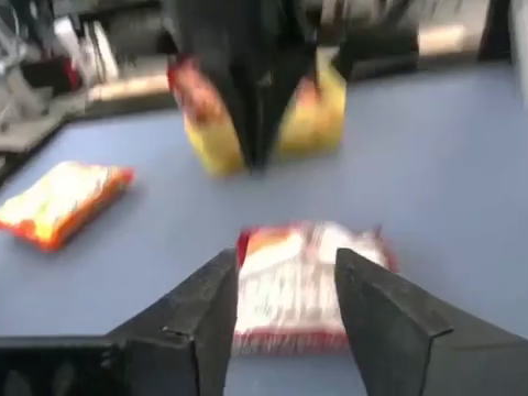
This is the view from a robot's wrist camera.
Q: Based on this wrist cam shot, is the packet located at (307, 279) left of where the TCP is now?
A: no
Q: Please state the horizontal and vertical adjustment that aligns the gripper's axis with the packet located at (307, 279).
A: 2.4 cm to the right / 7.3 cm down
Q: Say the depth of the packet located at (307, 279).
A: 23.4 cm
